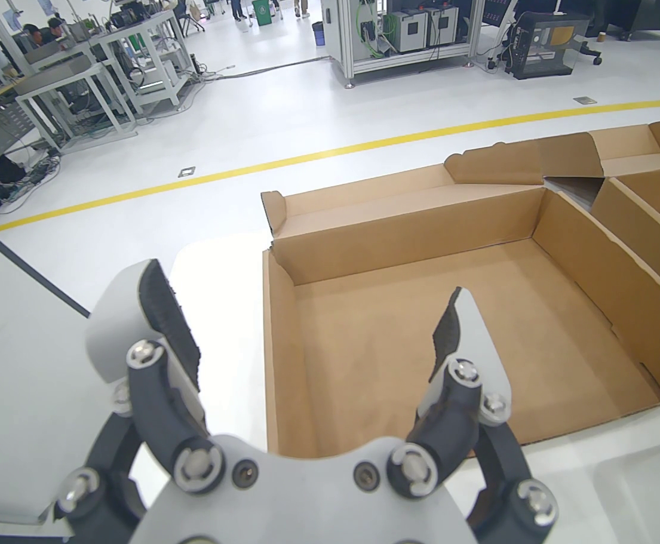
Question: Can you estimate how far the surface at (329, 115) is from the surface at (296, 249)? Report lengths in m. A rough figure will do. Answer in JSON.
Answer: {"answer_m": 2.5}

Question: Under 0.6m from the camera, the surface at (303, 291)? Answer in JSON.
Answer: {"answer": true}

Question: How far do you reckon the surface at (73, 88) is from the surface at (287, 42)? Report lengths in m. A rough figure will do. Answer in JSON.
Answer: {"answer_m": 2.9}

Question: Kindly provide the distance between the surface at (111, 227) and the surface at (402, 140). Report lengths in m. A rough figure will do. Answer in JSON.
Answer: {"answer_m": 2.0}

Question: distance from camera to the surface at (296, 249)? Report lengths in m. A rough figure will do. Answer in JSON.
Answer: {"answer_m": 0.3}

